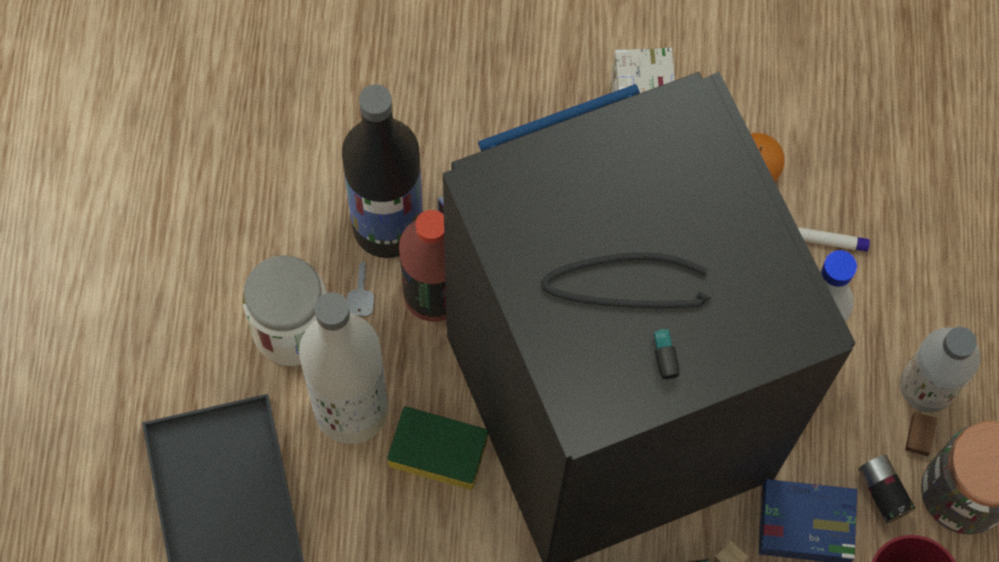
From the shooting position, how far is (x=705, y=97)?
159.0cm

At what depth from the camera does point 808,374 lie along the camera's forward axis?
153.0 cm

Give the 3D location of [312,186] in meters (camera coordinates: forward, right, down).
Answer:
(2.007, -0.201, -0.102)

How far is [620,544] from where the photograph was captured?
187.3 cm

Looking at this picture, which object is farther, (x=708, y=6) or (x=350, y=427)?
(x=708, y=6)

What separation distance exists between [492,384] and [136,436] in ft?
1.329

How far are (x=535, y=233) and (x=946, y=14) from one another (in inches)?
30.39

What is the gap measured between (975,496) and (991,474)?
2.8cm

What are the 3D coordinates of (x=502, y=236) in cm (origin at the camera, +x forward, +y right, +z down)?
(154.1, 0.2, -3.7)

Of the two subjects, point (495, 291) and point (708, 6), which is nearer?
point (495, 291)

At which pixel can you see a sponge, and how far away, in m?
(438,448), 1.873 m

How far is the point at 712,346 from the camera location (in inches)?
59.45

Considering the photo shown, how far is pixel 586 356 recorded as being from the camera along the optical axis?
150.5 centimetres

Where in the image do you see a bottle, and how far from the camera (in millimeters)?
(424,266), 1824 millimeters

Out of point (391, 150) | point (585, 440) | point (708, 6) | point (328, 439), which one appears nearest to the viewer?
point (585, 440)

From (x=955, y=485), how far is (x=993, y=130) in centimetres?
45.1

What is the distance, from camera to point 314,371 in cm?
172.5

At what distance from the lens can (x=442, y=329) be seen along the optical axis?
6.402 feet

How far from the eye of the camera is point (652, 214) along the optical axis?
5.087ft
